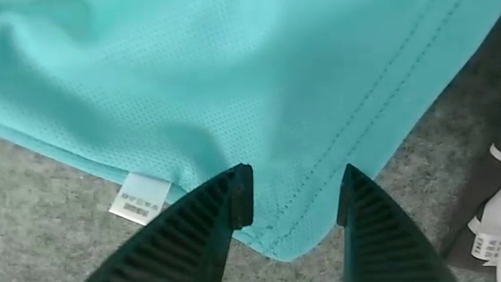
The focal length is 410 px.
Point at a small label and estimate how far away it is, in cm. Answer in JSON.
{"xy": [141, 197], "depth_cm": 15.0}
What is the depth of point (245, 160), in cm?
14.5
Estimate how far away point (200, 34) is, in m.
0.13
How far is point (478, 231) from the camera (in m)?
0.15
